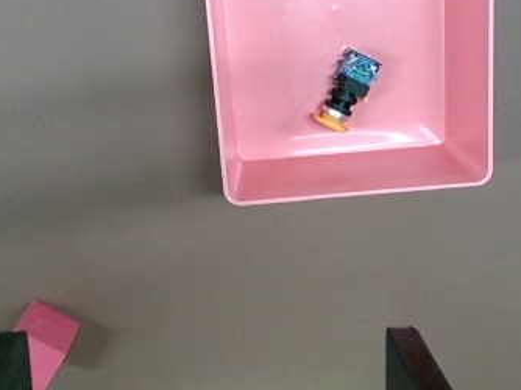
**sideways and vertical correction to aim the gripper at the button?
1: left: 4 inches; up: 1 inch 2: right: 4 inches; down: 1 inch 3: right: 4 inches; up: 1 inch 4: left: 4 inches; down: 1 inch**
3

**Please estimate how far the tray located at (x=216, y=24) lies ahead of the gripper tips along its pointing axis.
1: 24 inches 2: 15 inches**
2

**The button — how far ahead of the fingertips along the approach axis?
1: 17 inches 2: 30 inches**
1

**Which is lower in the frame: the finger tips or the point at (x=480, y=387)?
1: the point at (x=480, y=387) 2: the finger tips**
1

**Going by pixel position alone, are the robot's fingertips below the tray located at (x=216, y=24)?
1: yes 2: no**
1

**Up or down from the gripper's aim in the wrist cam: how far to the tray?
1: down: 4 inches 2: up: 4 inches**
2

